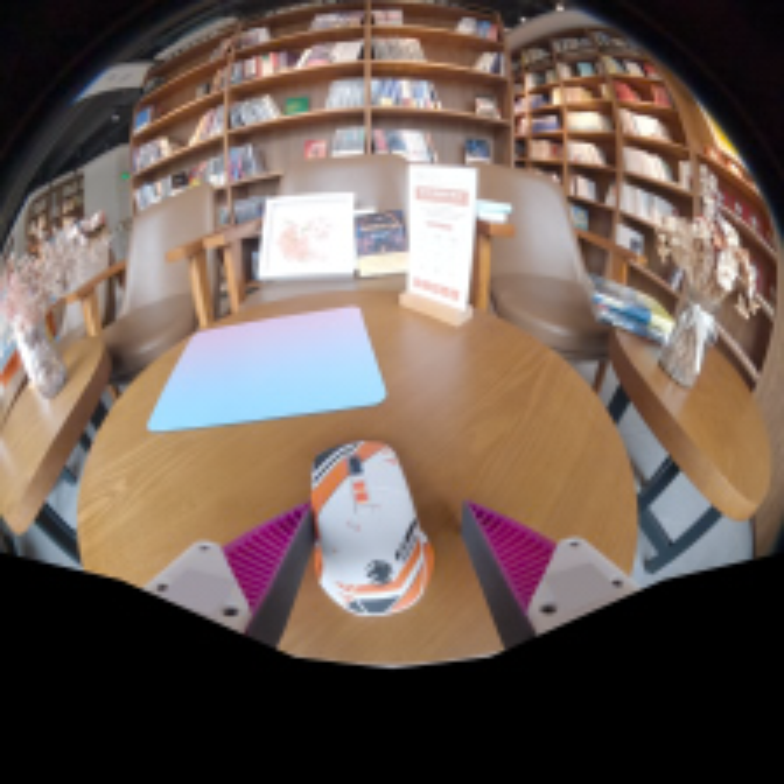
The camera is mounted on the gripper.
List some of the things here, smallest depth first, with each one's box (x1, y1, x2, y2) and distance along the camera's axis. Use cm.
1. white sign with wooden base: [399, 164, 476, 326], 32.7 cm
2. pink blue mouse pad: [147, 308, 385, 430], 33.2 cm
3. brown leather chair: [70, 186, 217, 385], 76.2 cm
4. white framed picture: [256, 192, 357, 280], 81.6 cm
5. dark book: [354, 210, 410, 276], 82.5 cm
6. brown leather chair: [476, 164, 609, 360], 83.8 cm
7. dark book: [466, 136, 490, 164], 137.9 cm

